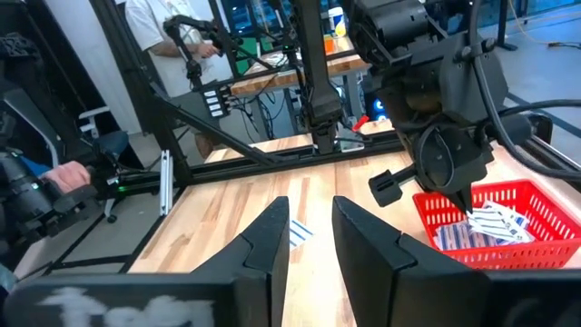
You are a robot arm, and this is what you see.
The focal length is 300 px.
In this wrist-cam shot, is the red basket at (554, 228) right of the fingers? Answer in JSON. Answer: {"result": true}
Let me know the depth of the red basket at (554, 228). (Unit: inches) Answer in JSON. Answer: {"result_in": 13.6}
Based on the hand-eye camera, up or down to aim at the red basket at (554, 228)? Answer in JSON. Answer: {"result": "down"}
